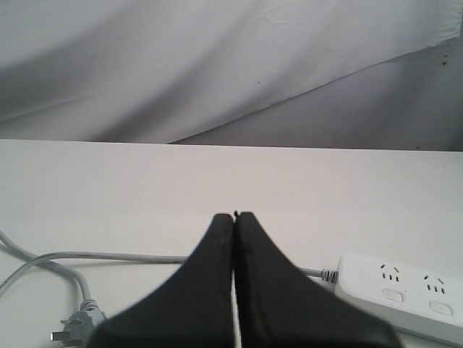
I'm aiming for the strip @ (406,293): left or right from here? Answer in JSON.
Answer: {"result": "right"}
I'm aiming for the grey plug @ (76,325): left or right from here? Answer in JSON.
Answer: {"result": "left"}
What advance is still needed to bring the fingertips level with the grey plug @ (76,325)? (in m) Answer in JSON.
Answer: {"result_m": 0.118}
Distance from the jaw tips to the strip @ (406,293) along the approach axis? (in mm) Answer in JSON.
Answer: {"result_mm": 174}
